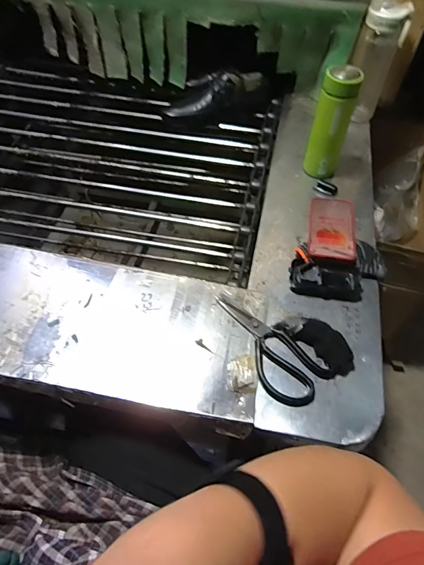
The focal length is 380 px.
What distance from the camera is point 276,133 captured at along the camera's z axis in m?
0.874

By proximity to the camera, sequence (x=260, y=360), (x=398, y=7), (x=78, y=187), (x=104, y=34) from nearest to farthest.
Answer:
(x=260, y=360)
(x=398, y=7)
(x=104, y=34)
(x=78, y=187)

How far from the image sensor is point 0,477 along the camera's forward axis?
1.866 feet

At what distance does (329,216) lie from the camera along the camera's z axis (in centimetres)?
67.1

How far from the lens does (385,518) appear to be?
25.6 cm

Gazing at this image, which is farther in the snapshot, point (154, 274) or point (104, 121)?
point (104, 121)

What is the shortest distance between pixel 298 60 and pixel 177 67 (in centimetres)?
28.8

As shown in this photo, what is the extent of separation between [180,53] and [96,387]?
0.780 meters

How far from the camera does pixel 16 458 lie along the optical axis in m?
0.667

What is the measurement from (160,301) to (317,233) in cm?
29.1

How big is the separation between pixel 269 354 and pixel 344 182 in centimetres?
43.1

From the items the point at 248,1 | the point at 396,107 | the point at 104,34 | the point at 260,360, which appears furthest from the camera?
the point at 396,107

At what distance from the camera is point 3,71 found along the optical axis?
1.038 meters

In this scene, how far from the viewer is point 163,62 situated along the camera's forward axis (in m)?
0.921

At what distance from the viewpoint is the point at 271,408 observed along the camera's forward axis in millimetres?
498

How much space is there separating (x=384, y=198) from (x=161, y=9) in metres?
0.766

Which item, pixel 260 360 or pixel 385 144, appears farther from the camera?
pixel 385 144

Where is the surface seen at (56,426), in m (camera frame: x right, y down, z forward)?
(-0.283, 0.263, 0.697)

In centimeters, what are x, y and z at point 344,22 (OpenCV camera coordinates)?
(27.1, -53.0, 76.9)

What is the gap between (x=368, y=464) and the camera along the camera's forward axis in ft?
0.945

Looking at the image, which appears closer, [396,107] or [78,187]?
[78,187]

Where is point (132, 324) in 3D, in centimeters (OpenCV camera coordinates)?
(-11.6, 6.2, 55.8)

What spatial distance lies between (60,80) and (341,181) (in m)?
0.834
